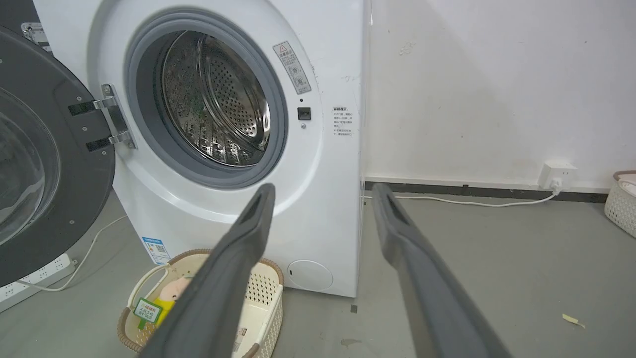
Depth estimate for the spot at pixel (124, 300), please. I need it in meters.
It's about 0.659 meters away.
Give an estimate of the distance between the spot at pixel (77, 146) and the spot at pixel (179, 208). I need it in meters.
Roughly 0.222 meters in a straight line.
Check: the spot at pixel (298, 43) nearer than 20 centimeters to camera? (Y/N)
N
